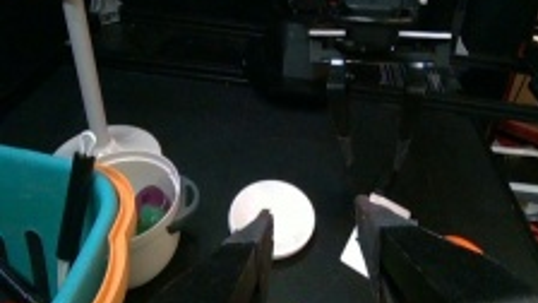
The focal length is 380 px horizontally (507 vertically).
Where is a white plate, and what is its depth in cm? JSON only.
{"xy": [291, 208], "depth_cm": 47.1}
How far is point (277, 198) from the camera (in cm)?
48.1
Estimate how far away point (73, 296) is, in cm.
21.4
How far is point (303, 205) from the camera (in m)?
0.474
